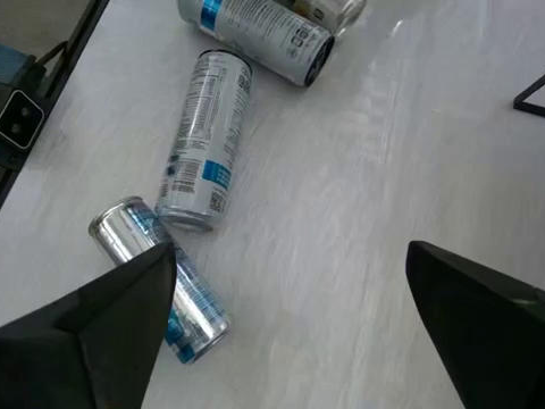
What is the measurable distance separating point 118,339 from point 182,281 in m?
0.21

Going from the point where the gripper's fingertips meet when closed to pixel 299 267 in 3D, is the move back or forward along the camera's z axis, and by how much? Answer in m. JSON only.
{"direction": "forward", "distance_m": 0.226}

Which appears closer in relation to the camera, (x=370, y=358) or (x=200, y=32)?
(x=370, y=358)

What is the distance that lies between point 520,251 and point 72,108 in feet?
1.50

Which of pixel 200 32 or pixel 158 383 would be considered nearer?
pixel 158 383

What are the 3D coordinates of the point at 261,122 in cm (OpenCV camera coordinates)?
(-1.1, -8.3, 37.3)

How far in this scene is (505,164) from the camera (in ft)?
1.24

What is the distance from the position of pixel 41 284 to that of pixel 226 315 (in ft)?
0.56

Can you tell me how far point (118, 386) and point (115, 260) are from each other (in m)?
0.23

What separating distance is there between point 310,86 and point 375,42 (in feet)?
0.31

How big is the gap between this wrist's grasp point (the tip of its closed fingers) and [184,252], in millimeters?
208

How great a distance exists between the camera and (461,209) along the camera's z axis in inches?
14.19

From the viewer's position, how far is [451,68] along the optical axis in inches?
15.99

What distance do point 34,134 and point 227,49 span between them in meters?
0.21

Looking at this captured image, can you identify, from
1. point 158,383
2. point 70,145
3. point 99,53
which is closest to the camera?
point 158,383

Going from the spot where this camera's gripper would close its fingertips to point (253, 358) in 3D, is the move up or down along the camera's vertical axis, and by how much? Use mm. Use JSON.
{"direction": "down", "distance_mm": 112}

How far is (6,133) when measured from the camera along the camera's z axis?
309 mm

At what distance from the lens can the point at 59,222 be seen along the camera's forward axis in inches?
13.07

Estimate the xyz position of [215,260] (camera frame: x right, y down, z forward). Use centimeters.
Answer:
(-5.2, 5.1, 33.2)

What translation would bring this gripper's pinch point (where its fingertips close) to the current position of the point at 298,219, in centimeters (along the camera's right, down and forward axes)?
(1.7, -0.4, 23.8)

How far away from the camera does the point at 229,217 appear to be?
344 mm

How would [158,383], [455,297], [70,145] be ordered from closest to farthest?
[455,297]
[158,383]
[70,145]

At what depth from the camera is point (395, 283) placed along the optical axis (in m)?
0.34

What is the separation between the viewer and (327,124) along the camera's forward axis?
1.238 feet

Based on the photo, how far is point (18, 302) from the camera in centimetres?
31.0

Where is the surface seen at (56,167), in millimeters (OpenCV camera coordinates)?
(-209, -36, 346)

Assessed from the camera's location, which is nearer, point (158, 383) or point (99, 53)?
point (158, 383)
